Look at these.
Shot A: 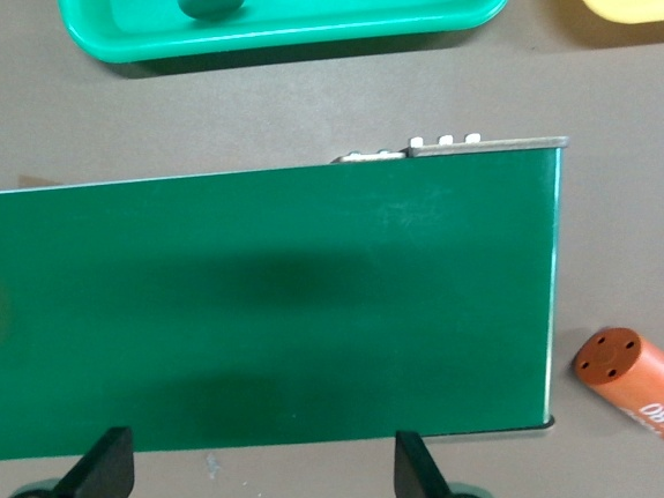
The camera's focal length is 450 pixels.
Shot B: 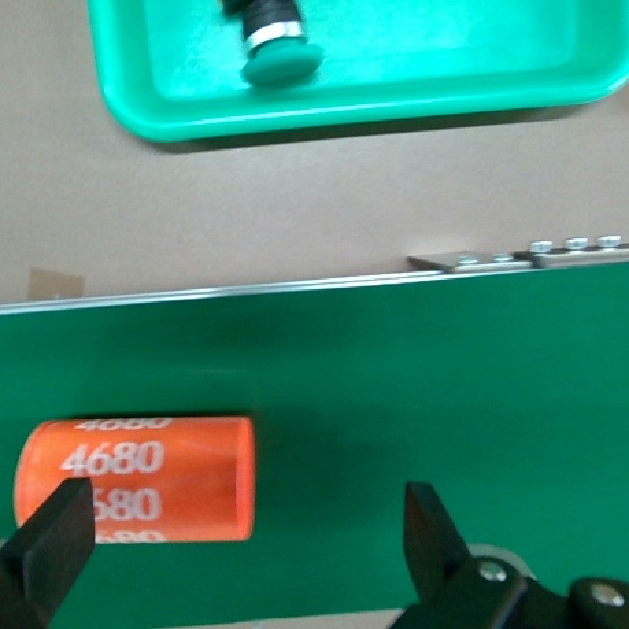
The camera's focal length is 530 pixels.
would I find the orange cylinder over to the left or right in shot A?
right
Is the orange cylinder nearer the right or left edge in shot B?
left
